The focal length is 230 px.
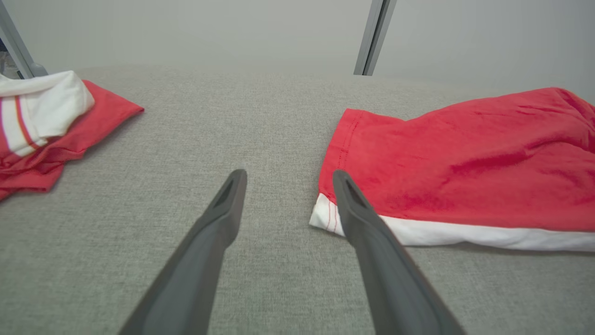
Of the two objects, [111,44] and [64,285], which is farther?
[111,44]

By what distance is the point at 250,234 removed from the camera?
151 mm

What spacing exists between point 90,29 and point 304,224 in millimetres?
811

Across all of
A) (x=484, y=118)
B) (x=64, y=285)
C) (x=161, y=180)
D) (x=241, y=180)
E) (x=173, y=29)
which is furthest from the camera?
(x=173, y=29)

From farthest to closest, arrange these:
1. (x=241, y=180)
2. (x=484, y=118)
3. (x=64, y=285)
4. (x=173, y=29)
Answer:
(x=173, y=29) > (x=484, y=118) > (x=64, y=285) > (x=241, y=180)

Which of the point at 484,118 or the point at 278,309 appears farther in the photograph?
the point at 484,118

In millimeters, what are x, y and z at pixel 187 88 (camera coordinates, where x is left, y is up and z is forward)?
(143, 95, 295)

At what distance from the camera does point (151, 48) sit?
62.4cm

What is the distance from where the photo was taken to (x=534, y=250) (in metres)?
0.160

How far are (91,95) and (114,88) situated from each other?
0.103m

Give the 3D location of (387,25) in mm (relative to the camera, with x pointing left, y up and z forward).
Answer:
(-250, 372, 619)

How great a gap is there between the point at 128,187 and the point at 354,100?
25.8 cm

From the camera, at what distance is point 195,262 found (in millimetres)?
64

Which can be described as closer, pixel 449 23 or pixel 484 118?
pixel 484 118

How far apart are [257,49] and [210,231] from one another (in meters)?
0.660

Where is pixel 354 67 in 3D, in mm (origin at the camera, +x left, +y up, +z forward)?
(-172, 280, 679)

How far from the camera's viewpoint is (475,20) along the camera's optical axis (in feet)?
1.996

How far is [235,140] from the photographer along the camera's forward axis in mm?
216

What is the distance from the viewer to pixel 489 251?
0.157m

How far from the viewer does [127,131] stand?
0.216 m

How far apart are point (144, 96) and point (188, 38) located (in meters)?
0.440

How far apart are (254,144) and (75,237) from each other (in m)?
0.143

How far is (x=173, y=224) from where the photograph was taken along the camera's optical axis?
15.2 centimetres
